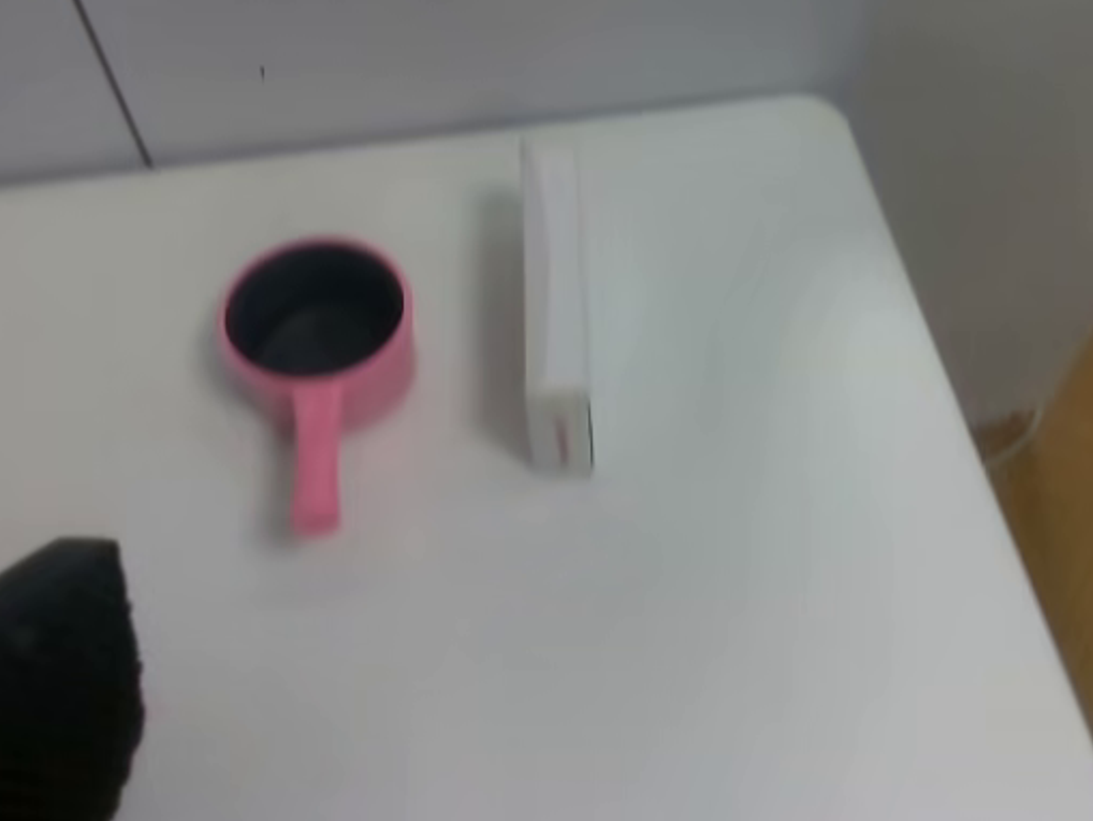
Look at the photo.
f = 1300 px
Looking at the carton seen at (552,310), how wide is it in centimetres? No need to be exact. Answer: 3 cm
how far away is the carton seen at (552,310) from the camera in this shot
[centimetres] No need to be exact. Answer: 58 cm
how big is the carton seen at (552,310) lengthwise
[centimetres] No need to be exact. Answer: 16 cm
